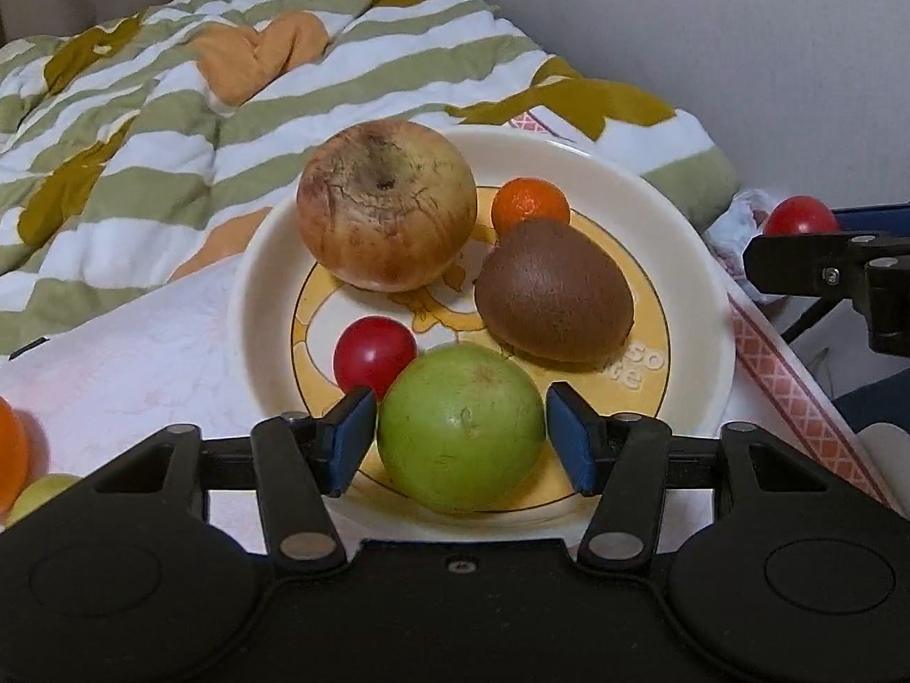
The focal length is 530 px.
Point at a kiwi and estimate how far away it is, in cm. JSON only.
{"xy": [555, 297], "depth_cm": 18.6}
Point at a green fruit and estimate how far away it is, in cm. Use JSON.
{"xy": [461, 420], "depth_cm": 13.8}
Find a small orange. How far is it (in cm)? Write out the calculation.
Location: (524, 199)
Edge pixels: (491, 209), (565, 196)
Size in pixels = √((565 − 491)² + (209 − 196)²) = 75 px
True size ≈ 3.5 cm
Depth = focal length × true size ÷ size in pixels = 530 × 3.5 ÷ 75 = 24.7 cm
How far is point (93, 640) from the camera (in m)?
0.035
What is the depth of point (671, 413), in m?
0.186
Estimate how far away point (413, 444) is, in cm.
13.9
